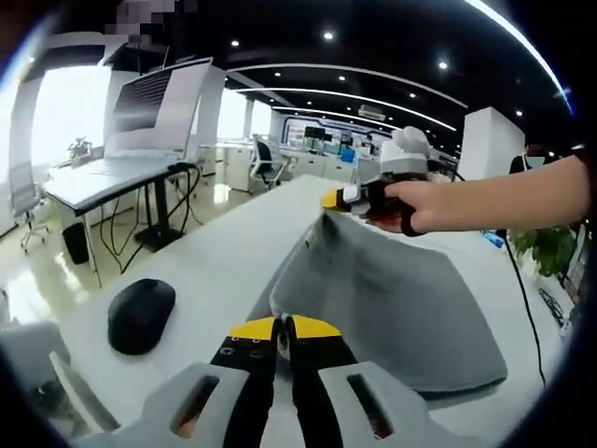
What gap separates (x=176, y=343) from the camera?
142mm

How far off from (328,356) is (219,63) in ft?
16.874

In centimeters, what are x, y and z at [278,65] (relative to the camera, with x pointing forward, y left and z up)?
(325.3, 29.2, 352.1)

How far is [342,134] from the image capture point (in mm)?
5350

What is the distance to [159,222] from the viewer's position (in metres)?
0.507

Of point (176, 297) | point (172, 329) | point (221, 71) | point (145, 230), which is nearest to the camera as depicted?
point (172, 329)

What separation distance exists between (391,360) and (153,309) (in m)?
0.246

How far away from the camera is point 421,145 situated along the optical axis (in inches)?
8.11

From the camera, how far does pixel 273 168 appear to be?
2454 millimetres

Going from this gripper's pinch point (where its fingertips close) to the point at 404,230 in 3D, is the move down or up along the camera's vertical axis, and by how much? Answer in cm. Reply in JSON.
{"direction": "up", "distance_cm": 4.7}

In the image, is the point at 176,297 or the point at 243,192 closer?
the point at 176,297

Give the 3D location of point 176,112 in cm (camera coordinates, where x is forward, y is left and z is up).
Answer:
(31.1, 24.1, 24.0)

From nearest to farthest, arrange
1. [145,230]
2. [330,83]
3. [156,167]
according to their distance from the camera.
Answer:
[156,167] → [145,230] → [330,83]

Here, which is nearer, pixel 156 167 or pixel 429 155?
pixel 429 155

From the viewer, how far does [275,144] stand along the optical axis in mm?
2666

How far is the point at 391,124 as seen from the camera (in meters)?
5.382

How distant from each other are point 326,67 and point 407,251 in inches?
171.21

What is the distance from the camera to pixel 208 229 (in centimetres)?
35.9

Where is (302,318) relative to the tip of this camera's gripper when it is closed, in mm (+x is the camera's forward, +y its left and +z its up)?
(-21, -9, -1)

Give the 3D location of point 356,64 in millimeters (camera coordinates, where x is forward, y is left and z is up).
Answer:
(2685, -1246, 3111)

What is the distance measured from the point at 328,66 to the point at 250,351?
446.4 centimetres

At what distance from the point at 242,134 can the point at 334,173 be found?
3.910m

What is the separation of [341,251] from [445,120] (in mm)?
5875

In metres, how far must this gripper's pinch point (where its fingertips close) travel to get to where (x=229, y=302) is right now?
0.114

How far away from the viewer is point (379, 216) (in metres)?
0.271

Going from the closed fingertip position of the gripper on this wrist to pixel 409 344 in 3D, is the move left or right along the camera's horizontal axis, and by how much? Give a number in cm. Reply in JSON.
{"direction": "right", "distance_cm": 13.9}

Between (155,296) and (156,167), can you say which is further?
(156,167)
